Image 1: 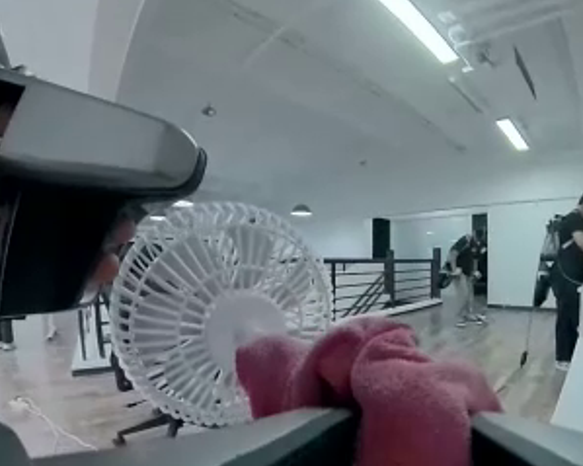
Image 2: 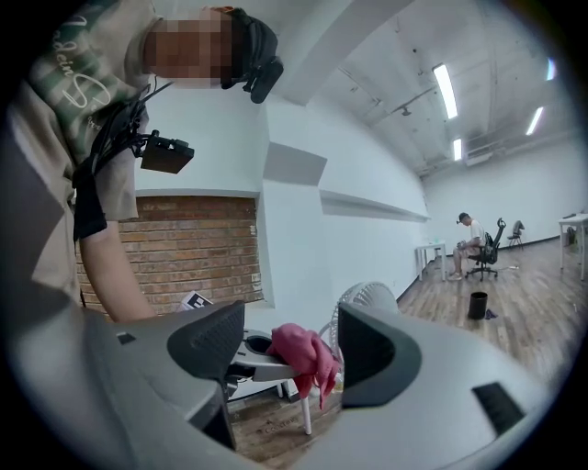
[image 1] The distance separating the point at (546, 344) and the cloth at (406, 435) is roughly 3.4 m.
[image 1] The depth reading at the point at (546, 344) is 2.1 m.
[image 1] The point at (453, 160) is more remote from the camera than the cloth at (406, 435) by 4.3 m.
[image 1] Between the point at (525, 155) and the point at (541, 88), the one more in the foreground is the point at (541, 88).
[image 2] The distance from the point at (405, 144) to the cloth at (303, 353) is 4.2 m.
